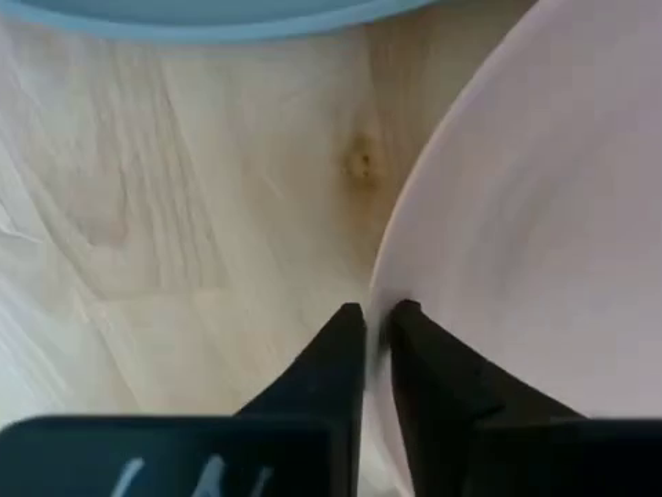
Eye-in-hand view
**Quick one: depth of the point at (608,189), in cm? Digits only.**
9.5

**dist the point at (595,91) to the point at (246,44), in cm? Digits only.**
7.0

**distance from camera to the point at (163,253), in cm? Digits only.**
11.8

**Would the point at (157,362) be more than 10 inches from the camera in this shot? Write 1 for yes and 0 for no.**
0

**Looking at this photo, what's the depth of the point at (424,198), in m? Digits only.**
0.099

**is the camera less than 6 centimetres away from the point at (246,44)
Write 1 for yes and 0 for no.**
0

